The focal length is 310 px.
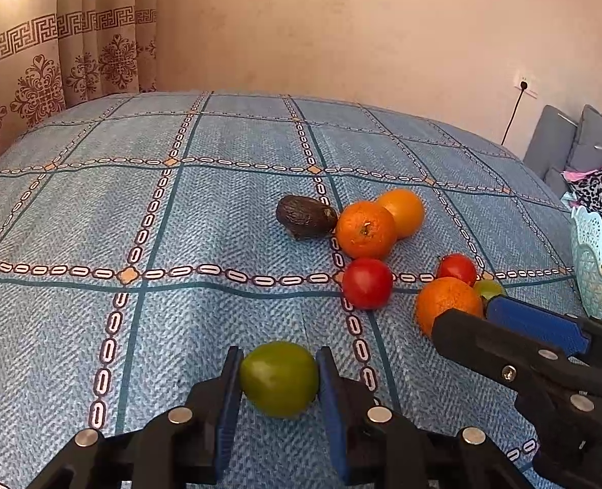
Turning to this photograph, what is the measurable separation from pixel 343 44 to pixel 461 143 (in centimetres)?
75.7

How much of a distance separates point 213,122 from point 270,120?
0.07m

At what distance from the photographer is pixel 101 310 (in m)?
0.13

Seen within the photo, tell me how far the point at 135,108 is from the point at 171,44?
76.0 cm

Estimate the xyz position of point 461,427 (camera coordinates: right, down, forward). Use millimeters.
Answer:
(84, 88, 123)

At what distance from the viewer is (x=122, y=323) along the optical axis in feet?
0.43

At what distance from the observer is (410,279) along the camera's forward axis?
19.7cm

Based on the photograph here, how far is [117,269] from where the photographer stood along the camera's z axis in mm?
155

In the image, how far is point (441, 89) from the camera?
106.8 centimetres

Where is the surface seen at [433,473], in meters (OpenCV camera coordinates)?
(0.036, 0.058, 0.060)

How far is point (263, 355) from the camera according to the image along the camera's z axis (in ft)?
0.34

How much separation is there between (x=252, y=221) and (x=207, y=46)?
998 millimetres

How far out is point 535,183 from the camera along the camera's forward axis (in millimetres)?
393

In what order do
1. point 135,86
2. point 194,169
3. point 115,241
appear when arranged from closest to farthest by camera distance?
1. point 115,241
2. point 194,169
3. point 135,86

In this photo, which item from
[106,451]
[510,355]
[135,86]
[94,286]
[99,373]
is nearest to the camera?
[106,451]

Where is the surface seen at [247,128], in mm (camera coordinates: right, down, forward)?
(-56, -128, 323)

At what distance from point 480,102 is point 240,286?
4.614 feet

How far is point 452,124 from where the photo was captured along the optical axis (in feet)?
3.84

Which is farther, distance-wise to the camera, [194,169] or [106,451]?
[194,169]

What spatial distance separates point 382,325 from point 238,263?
0.09 m

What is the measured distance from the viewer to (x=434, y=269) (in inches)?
8.15

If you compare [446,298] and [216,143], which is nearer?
[446,298]
